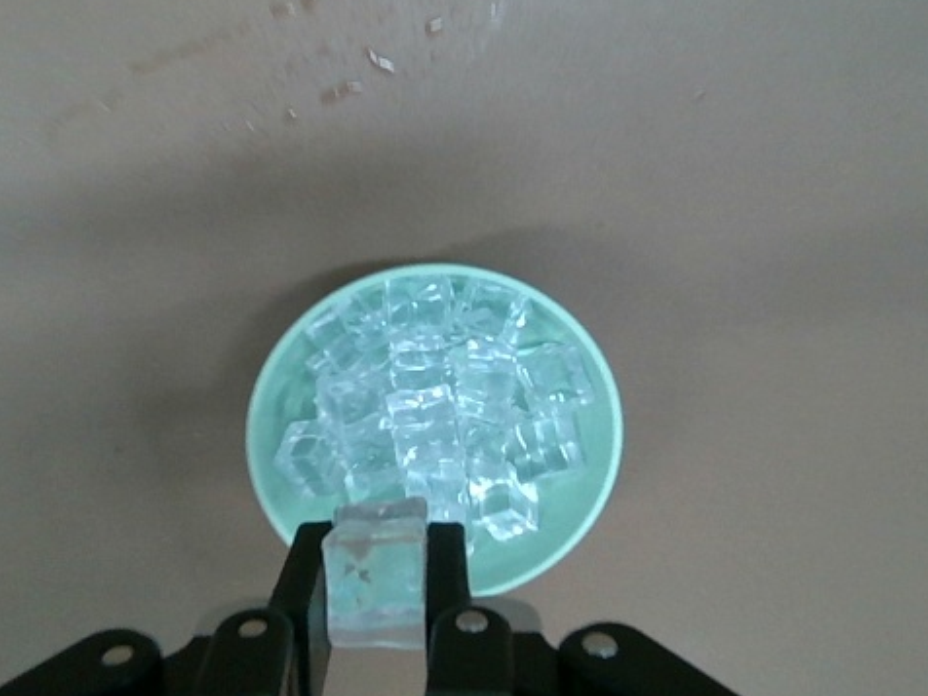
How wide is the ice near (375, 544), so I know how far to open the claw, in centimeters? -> 2
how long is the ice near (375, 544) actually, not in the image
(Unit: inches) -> 1
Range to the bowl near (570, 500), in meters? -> 0.28
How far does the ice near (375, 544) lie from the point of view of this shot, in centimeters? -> 14
